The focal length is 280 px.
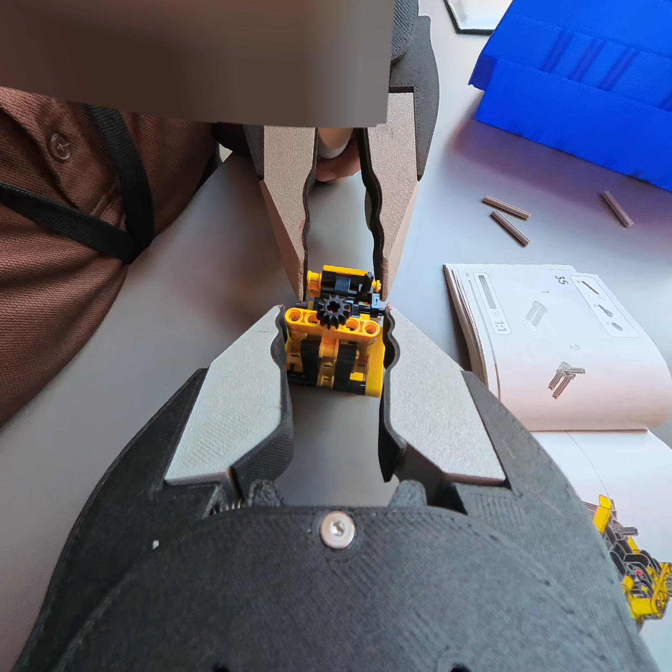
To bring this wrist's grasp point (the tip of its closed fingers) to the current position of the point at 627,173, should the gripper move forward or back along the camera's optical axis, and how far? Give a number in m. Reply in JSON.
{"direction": "forward", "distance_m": 0.108}

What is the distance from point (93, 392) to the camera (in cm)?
16.0

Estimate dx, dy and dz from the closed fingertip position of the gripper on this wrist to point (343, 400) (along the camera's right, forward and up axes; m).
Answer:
(0.005, 0.013, -0.052)

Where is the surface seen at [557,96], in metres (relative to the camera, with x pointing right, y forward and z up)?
(0.190, 0.242, 0.206)

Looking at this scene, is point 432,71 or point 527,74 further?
point 527,74

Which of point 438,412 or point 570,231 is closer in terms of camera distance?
point 438,412

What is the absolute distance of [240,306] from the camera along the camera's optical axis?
189mm

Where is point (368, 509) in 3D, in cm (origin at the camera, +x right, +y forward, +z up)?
(0.6, 5.3, -3.2)

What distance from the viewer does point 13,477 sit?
141 mm

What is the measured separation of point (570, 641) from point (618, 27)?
345 millimetres

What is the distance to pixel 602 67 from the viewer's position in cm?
21.6

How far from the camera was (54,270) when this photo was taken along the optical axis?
14.9 centimetres

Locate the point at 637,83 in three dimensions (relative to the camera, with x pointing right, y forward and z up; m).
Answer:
(0.228, 0.213, 0.191)

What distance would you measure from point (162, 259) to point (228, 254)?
0.04m

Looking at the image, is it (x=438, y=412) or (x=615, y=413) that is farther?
(x=615, y=413)

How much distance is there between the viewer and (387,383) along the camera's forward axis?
0.09 meters

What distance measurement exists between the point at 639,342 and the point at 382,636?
216 millimetres

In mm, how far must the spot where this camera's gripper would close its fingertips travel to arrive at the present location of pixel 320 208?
119

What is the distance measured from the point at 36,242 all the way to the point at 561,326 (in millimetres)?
291

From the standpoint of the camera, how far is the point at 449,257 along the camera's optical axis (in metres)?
0.21

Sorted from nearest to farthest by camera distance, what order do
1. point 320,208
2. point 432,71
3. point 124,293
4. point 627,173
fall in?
point 432,71 → point 124,293 → point 320,208 → point 627,173

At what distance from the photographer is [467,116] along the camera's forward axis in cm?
29.4

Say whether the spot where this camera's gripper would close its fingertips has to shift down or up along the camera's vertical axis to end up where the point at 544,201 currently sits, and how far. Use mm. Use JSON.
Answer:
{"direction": "up", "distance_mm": 103}

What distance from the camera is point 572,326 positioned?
172 millimetres

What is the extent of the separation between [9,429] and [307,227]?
0.19 metres

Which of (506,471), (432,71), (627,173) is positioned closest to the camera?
(506,471)
